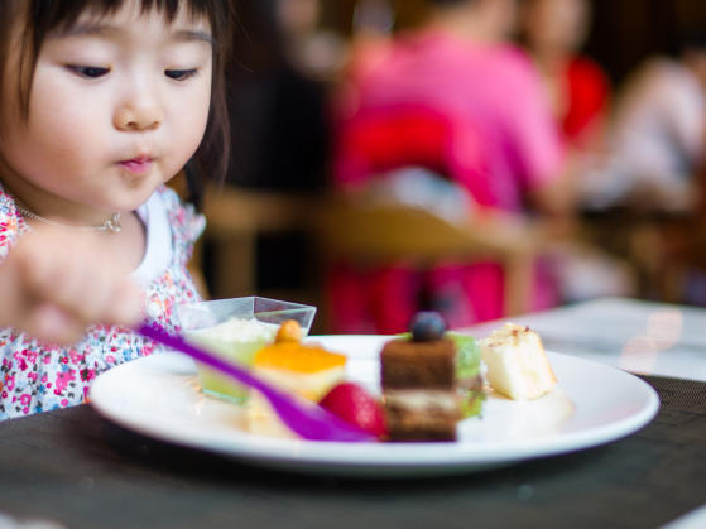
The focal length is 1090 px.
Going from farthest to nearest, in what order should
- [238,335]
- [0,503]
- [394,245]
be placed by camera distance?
[394,245], [238,335], [0,503]

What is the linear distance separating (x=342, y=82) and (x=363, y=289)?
390cm

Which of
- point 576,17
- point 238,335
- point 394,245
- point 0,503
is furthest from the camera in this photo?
point 576,17

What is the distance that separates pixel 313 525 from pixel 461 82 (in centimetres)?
314

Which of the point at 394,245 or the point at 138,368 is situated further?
the point at 394,245

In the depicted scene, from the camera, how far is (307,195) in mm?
5504

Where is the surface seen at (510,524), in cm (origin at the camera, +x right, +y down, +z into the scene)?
(10, 16, 70)

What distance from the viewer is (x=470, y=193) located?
3.69 metres

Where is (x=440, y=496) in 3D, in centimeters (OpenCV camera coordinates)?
(6, 16, 76)

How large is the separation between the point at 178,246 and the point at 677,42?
558 cm

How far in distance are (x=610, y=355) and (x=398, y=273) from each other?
2406mm

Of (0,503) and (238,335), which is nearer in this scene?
(0,503)

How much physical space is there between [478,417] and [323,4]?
974cm

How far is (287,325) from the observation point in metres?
1.01

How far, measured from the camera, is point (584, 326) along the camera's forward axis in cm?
154

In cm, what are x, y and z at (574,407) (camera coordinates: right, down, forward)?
(19, 12, 99)

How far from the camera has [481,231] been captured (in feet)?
11.6

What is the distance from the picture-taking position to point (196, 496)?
0.74 metres

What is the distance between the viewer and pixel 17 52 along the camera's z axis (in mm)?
1129

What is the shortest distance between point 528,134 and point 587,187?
2.76 feet

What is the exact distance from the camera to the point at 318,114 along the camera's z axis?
17.3 ft

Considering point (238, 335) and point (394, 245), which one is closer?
point (238, 335)

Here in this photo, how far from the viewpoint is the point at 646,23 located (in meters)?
10.8
